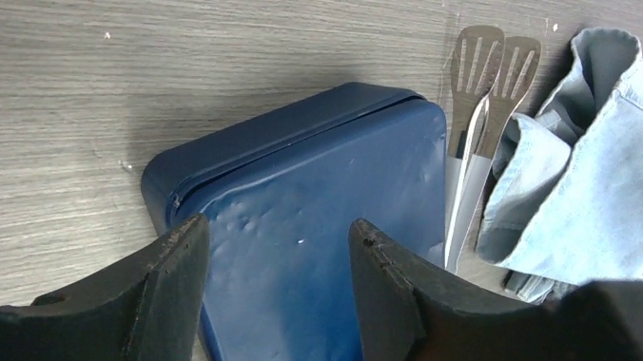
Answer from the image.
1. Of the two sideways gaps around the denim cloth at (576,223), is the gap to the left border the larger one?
yes
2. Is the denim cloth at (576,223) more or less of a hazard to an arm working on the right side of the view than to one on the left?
more
